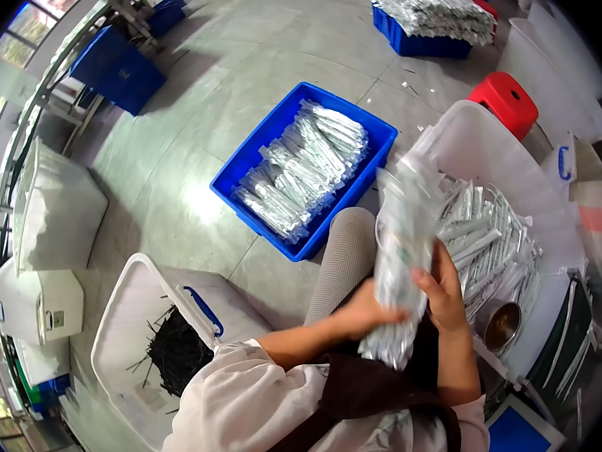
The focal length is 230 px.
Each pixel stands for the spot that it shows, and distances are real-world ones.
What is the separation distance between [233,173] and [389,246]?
26.64 inches

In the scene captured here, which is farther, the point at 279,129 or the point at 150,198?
the point at 150,198

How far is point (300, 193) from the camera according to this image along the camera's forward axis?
2.681 feet

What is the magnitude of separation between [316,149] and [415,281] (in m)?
0.658

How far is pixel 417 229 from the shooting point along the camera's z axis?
236 mm

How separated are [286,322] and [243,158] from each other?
2.089 ft

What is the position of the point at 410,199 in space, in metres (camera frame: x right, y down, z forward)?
(0.118, -0.030, 0.228)

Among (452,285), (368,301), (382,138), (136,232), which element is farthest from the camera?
(136,232)

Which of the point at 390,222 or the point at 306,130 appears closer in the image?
the point at 390,222

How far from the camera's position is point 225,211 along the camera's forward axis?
970 mm

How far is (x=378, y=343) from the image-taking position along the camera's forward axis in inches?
10.92

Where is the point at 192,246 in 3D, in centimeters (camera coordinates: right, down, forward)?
(-49.9, 9.0, 98.2)

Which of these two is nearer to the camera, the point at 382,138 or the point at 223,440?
the point at 223,440

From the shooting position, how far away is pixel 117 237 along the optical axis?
1067mm

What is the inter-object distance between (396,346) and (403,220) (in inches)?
6.92

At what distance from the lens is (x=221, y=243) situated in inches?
37.41

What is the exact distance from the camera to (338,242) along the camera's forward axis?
1.529 ft

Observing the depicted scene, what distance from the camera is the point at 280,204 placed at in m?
0.786

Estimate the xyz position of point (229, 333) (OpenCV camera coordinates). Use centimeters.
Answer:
(-19.0, 28.7, 54.9)

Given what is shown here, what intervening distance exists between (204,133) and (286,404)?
122.6 centimetres

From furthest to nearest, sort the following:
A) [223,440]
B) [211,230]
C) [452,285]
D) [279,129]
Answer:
[211,230], [279,129], [452,285], [223,440]

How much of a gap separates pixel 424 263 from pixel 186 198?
1073 mm

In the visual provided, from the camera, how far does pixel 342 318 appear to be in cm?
28.7
